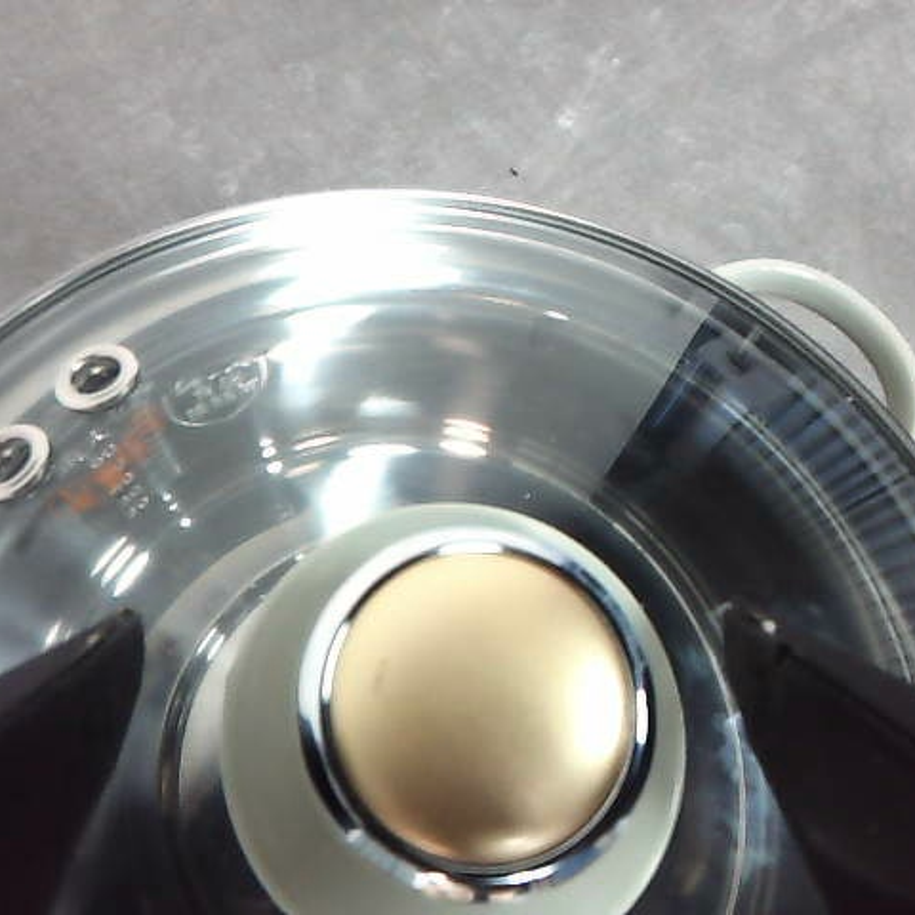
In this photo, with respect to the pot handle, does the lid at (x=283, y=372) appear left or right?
left
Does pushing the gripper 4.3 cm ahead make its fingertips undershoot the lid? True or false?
True
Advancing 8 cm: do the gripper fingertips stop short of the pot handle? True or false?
True
